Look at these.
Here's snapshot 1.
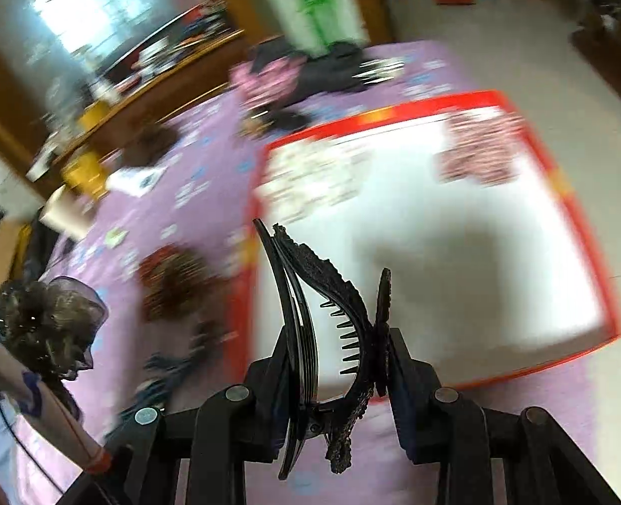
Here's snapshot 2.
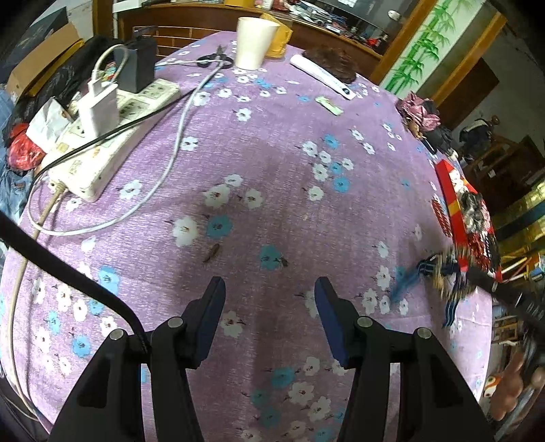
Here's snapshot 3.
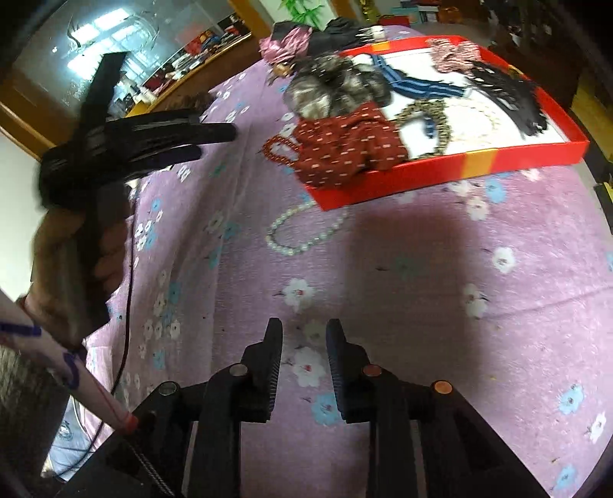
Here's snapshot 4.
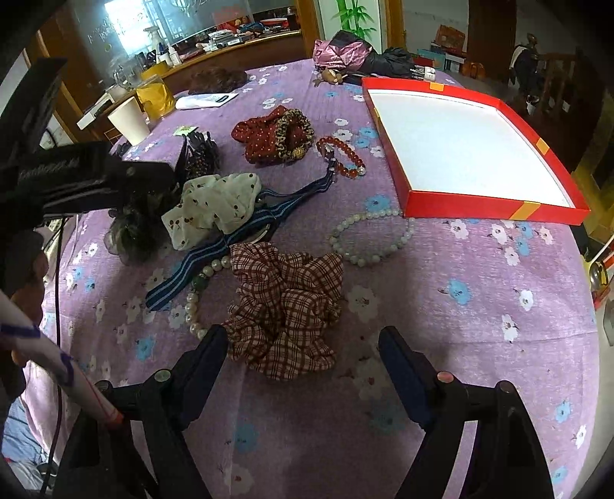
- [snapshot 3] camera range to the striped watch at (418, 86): 158mm.
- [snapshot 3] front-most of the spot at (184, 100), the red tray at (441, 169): The red tray at (441, 169).
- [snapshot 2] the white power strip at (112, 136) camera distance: 156mm.
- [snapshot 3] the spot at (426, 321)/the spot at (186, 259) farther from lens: The spot at (186, 259).
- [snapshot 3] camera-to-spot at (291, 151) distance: 233mm.
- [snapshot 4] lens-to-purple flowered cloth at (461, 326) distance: 133mm.
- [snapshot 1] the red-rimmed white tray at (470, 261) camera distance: 204mm.
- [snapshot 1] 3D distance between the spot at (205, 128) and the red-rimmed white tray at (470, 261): 483mm.
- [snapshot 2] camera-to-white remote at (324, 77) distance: 359mm.
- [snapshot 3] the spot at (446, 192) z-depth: 144mm.
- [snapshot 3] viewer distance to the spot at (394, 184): 148mm.
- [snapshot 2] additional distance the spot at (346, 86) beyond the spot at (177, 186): 192mm.
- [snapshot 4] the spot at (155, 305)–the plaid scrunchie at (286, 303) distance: 129mm.
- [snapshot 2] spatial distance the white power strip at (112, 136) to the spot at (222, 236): 162mm.
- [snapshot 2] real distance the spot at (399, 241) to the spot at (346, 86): 372mm.
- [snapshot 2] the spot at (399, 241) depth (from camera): 242mm.
